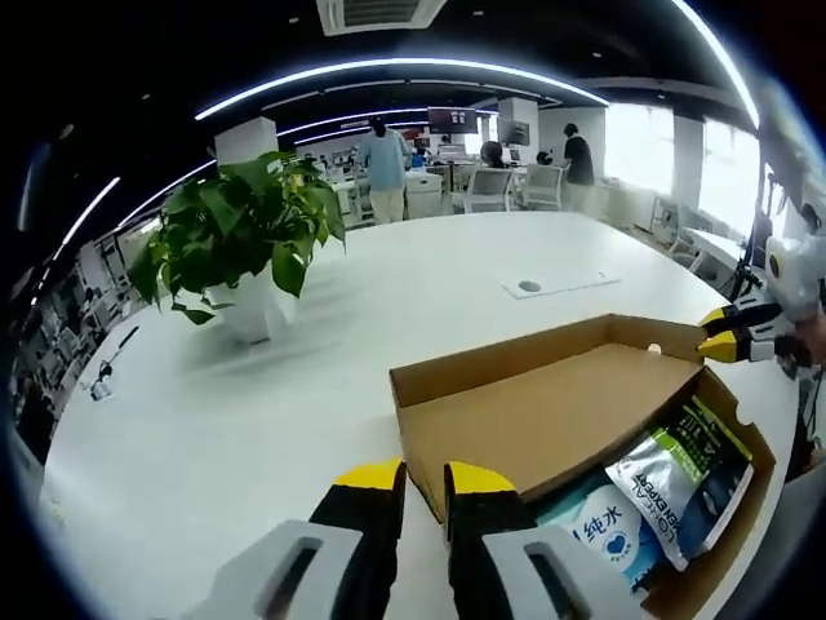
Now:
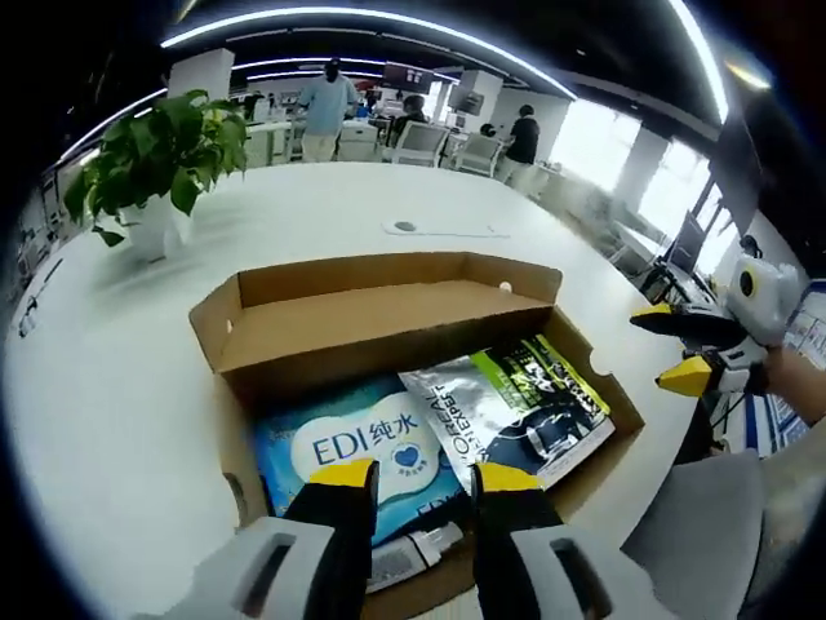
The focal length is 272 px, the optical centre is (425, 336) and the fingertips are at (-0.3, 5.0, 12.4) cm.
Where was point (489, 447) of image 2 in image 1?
[681, 519]
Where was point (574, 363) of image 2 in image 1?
[724, 418]
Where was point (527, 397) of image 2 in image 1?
[699, 464]
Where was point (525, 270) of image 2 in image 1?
[675, 331]
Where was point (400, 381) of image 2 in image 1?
[607, 476]
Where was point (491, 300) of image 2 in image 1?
[650, 368]
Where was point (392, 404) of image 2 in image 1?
[599, 500]
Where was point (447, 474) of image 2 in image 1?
[645, 551]
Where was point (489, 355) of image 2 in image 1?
[667, 431]
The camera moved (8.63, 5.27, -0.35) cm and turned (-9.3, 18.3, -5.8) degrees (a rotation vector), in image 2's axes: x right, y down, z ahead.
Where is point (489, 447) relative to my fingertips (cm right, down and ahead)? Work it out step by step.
Match in image 1: (681, 519)
Lens distortion: too large to triangulate
Depth by eye ~ 16.4 cm
Right of the camera ~ 4.1 cm
Down from the camera ~ 7.2 cm
Offset = (right, down, depth) - fingertips = (4.1, 7.2, 16.4) - (-0.3, 5.0, 12.4) = (4.4, 2.2, 4.0) cm
Between the fingers? no
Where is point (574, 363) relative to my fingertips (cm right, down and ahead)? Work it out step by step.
Match in image 1: (724, 418)
Lens distortion: too large to triangulate
Depth by eye ~ 23.6 cm
Right of the camera ~ 14.5 cm
Down from the camera ~ 2.6 cm
Offset = (right, down, depth) - fingertips = (14.5, 2.6, 23.6) - (-0.3, 5.0, 12.4) = (14.8, -2.4, 11.2) cm
Between the fingers? no
